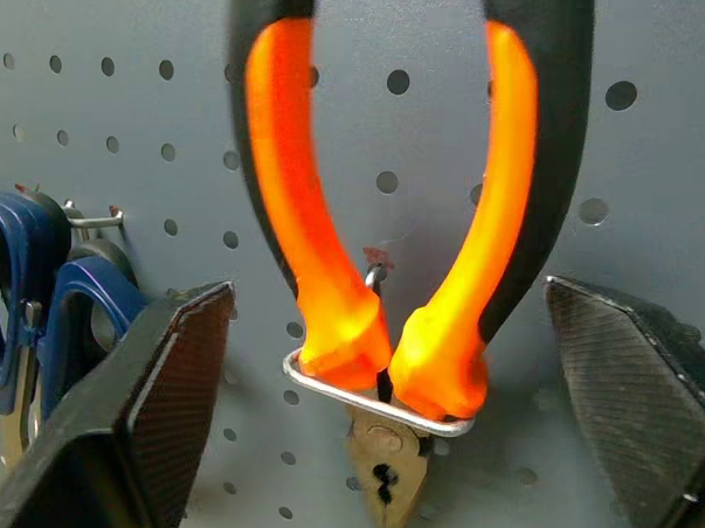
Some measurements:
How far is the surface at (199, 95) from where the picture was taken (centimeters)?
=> Somewhere near 14.2 cm.
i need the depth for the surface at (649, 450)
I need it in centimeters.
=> It's about 6.9 cm away.
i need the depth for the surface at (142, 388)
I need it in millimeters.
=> It's about 63 mm away.
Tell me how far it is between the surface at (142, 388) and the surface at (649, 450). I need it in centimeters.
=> 7.5 cm or so.
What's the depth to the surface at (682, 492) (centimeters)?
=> I'd estimate 6.3 cm.
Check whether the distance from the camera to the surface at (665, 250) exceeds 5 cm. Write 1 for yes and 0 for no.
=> 1
